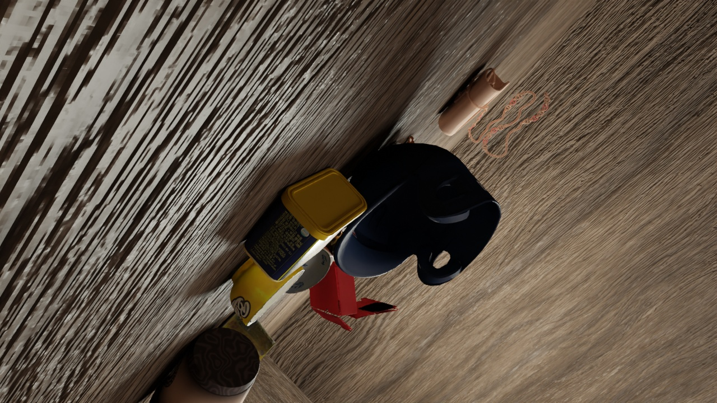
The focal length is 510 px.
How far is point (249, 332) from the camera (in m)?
1.055
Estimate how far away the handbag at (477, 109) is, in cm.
114.1
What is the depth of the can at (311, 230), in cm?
65.3
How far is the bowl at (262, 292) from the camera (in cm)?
76.1
